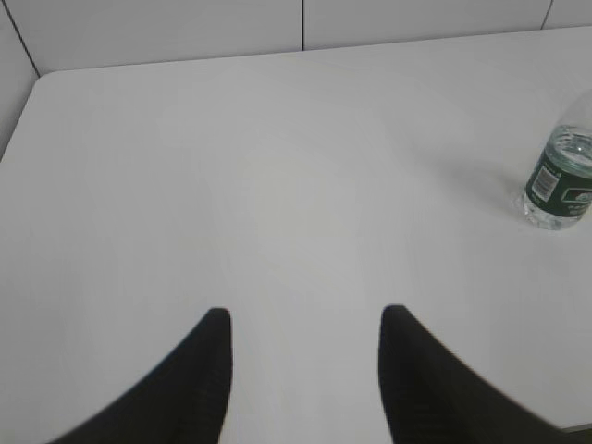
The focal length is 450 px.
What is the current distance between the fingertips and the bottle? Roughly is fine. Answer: Close to 0.40 m.
